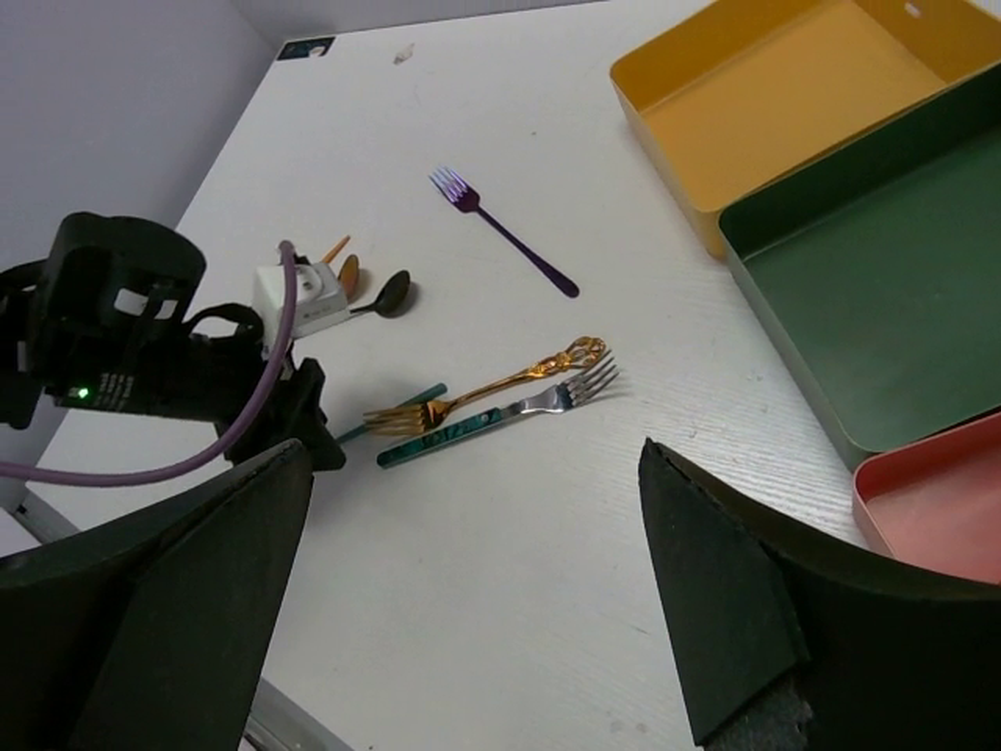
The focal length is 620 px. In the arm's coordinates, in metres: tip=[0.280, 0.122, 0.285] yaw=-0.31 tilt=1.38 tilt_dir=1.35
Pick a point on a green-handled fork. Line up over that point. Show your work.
Green-handled fork: pixel (579, 390)
Going straight down, the gripper lands at: (688, 600)
Gap right in the image ~ -0.059 m
Gap up in the image ~ 0.151 m
Image right, in the arm's axes = (cos(yaw), sin(yaw)) = (cos(-0.31), sin(-0.31)) = (0.952, -0.305)
Image up, in the arm's axes = (-sin(yaw), cos(yaw)) = (0.305, 0.952)
Move = gap right * image right + gap up * image up = -0.059 * (0.952, -0.305) + 0.151 * (0.305, 0.952) = (-0.010, 0.162) m
Target = tip + move = (0.280, 0.122) + (-0.010, 0.162) = (0.270, 0.284) m
Length of the move = sqrt((-0.010)**2 + 0.162**2) = 0.162 m
Lined up to begin with (within 0.02 m)? 0.162 >= 0.02, so no
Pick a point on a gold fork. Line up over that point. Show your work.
Gold fork: pixel (415, 418)
Going straight down, the gripper lands at: (688, 600)
Gap right in the image ~ -0.202 m
Gap up in the image ~ 0.154 m
Image right, in the arm's axes = (cos(yaw), sin(yaw)) = (cos(-0.31), sin(-0.31)) = (0.952, -0.305)
Image up, in the arm's axes = (-sin(yaw), cos(yaw)) = (0.305, 0.952)
Move = gap right * image right + gap up * image up = -0.202 * (0.952, -0.305) + 0.154 * (0.305, 0.952) = (-0.145, 0.208) m
Target = tip + move = (0.280, 0.122) + (-0.145, 0.208) = (0.135, 0.330) m
Length of the move = sqrt((-0.145)**2 + 0.208**2) = 0.254 m
Lined up to begin with (within 0.02 m)? 0.254 >= 0.02, so no
